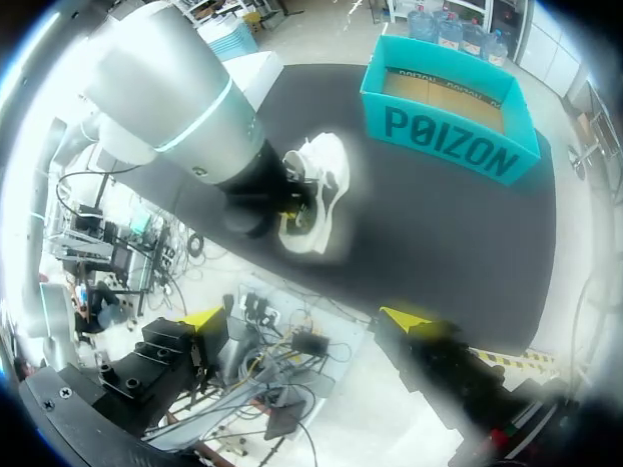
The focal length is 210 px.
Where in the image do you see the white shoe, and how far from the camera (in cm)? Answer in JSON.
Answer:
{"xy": [321, 187], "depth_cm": 39.8}

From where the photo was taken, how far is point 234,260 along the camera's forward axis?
55.84 inches

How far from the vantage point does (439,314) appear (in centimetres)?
36.4

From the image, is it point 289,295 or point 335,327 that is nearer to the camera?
point 335,327

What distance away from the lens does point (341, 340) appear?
40.47 inches

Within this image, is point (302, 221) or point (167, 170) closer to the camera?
point (302, 221)

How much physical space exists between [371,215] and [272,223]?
0.25 metres

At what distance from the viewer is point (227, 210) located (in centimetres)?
26.4

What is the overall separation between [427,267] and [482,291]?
0.15 metres

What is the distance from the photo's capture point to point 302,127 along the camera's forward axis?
539 millimetres

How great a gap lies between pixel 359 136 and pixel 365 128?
0.03 metres

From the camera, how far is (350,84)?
0.53 meters

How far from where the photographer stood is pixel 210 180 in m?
0.19

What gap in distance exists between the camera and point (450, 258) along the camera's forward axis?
0.38 m

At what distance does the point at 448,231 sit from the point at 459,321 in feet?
0.66

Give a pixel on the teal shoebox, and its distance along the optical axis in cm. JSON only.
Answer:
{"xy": [454, 121], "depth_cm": 28.7}

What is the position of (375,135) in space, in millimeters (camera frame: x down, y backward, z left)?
(-239, -461, -156)

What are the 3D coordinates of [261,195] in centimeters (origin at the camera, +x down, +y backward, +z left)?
(-4.6, -24.9, 6.0)

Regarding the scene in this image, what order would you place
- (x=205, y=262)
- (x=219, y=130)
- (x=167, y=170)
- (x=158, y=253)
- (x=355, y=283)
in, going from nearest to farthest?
(x=219, y=130) → (x=355, y=283) → (x=167, y=170) → (x=205, y=262) → (x=158, y=253)
